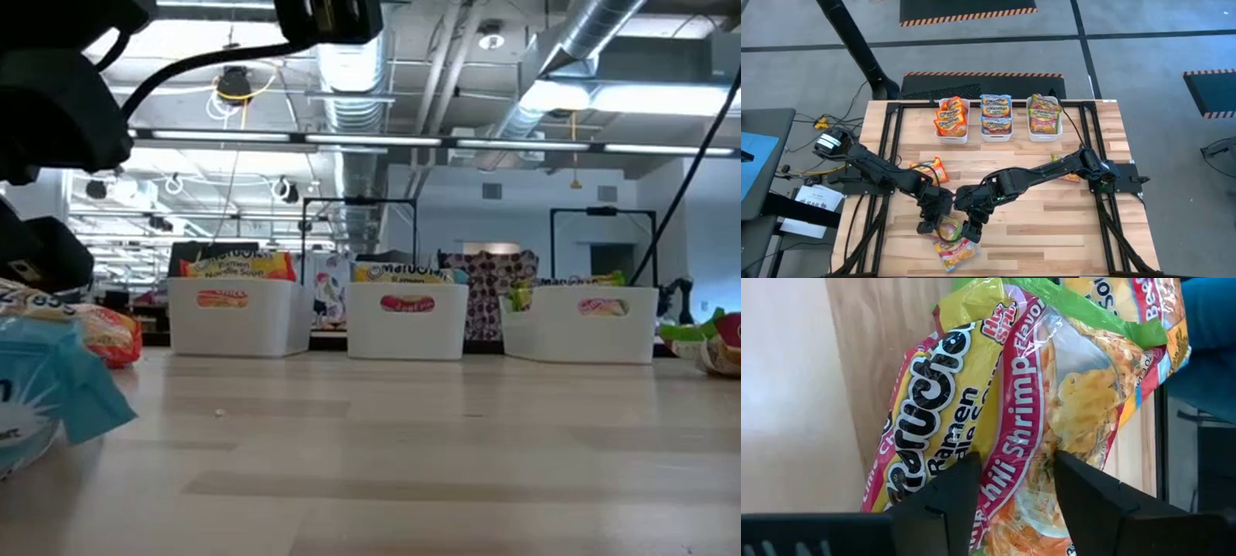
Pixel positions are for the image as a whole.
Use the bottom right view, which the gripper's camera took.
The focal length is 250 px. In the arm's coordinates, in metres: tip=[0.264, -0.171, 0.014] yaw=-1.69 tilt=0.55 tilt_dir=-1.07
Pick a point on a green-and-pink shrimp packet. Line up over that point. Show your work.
Green-and-pink shrimp packet: at (996, 409)
Spot straight below the gripper: (1014, 463)
Offset right in the image ≈ -0.007 m
Offset up in the image ≈ 0.023 m
Image right, in the arm's axes = (cos(yaw), sin(yaw)) = (cos(-1.69), sin(-1.69)) = (-0.119, -0.993)
Image up, in the arm's axes = (-sin(yaw), cos(yaw)) = (0.993, -0.119)
Move = offset right × image right + offset up × image up = -0.007 × (-0.119, -0.993) + 0.023 × (0.993, -0.119) = (0.024, 0.004) m
Goal = tip + move = (0.264, -0.171) + (0.024, 0.004) = (0.288, -0.167) m
Distance to move = √(0.024² + 0.004²) = 0.024 m
Lined up before the move (within 0.02 m)? 0.024 ≥ 0.02, so no
